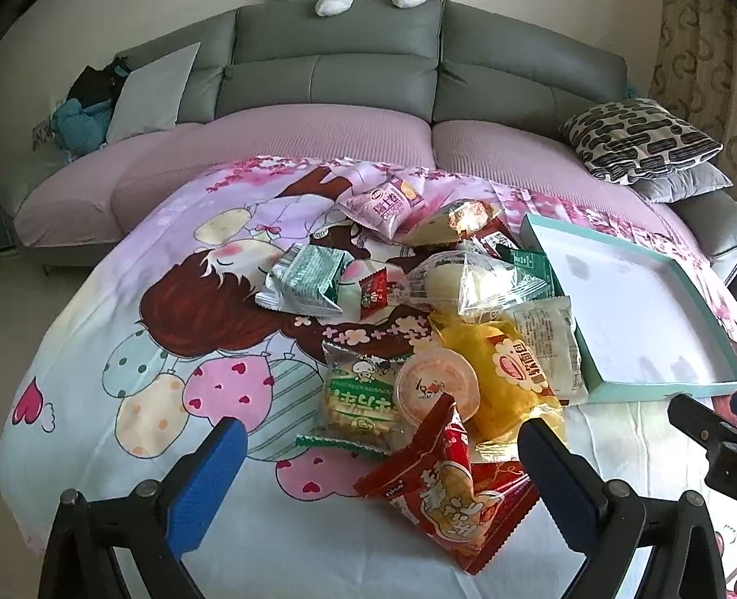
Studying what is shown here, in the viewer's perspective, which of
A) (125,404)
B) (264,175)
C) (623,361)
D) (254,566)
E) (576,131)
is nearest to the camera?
(254,566)

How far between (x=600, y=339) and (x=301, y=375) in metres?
0.258

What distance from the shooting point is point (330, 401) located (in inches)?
6.81

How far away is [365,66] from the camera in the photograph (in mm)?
865

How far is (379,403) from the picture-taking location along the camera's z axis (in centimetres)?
17.4

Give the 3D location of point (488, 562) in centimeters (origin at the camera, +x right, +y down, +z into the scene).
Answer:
(6.0, 13.1, 11.2)

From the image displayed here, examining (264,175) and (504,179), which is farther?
(504,179)

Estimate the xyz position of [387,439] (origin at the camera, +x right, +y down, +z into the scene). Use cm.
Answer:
(1.0, 7.8, 16.6)

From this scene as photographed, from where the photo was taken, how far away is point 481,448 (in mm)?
144

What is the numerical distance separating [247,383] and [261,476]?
0.063 m

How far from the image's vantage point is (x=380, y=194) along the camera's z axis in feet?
1.039

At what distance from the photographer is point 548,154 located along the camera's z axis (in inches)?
24.68

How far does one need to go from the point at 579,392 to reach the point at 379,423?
0.145 metres

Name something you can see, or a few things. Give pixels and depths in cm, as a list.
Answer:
- white packet (550,341): 20.1 cm
- round jelly cup (433,388): 17.0 cm
- yellow bag (507,382): 16.1 cm
- green-and-white cracker bag (359,403): 17.3 cm
- cartoon-print cloth (121,367): 18.5 cm
- red packet (447,496): 11.3 cm

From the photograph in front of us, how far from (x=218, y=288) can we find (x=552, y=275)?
0.292 meters

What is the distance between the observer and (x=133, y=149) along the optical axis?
72.3 centimetres

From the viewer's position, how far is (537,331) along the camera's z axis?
0.209m

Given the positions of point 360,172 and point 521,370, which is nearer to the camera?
point 521,370
